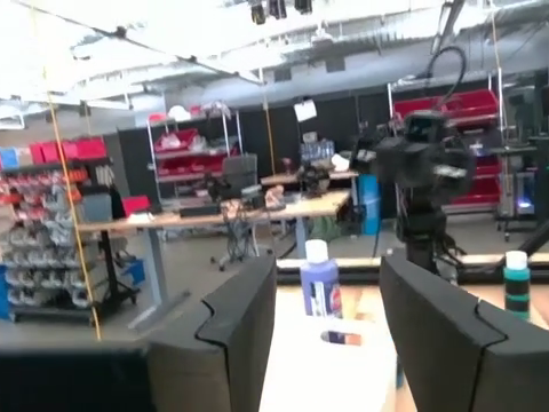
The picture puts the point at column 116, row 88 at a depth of 533cm.
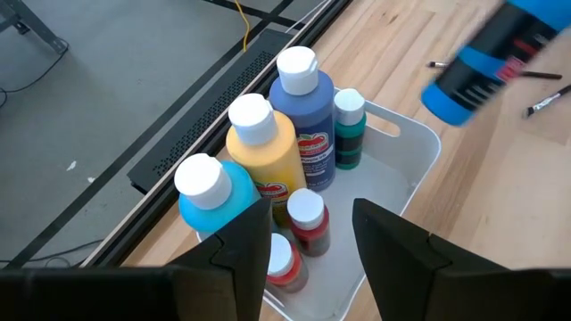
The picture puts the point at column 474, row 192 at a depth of 30cm.
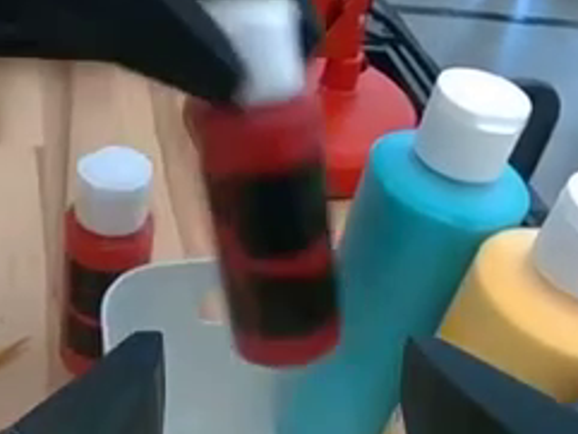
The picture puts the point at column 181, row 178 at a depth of 44cm.
